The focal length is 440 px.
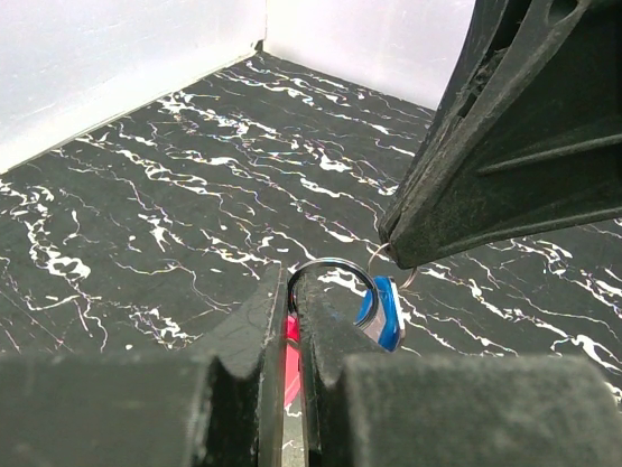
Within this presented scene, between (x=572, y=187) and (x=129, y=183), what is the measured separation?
18.08 inches

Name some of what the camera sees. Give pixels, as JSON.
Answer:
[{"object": "blue-headed key", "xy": [382, 311]}]

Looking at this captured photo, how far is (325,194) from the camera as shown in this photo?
50.8cm

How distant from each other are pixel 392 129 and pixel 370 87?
0.14 m

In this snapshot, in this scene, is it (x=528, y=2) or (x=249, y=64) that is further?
(x=249, y=64)

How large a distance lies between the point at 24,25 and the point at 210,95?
254 millimetres

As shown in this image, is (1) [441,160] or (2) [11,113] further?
(2) [11,113]

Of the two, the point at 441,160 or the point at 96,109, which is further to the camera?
the point at 96,109

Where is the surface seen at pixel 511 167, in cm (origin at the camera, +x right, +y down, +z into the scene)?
(5.7, -1.9, 12.5)

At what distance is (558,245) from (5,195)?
23.62 inches

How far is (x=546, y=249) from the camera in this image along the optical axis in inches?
18.71

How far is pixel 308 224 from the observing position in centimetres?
46.9

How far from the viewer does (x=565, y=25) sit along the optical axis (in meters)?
0.10

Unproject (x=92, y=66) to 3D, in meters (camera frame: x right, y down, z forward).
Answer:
(-0.287, -0.219, 0.559)

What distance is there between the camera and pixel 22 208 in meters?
0.45

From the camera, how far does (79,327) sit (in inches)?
13.77

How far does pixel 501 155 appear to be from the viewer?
12.4 cm

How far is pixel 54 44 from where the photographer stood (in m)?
0.51
